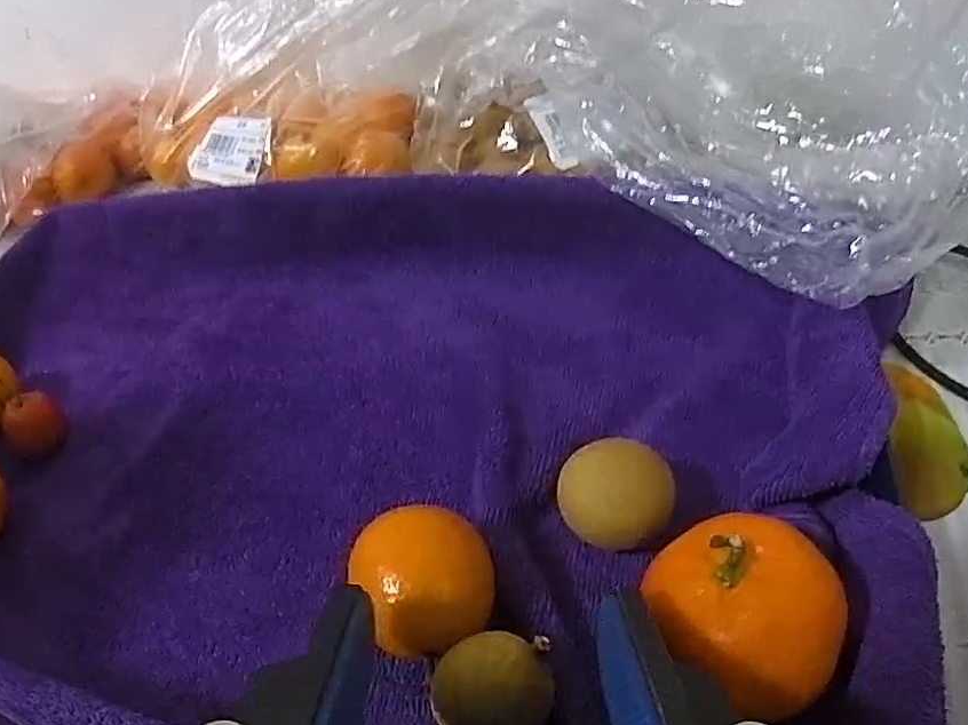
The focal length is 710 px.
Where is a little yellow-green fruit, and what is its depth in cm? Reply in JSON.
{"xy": [492, 688], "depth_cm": 12.3}
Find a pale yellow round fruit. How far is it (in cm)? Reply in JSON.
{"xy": [616, 493], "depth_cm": 15.1}
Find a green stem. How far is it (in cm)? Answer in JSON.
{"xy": [730, 567], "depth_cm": 11.7}
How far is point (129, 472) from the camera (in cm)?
19.8
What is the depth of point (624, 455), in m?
0.15
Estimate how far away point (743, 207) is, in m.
0.20
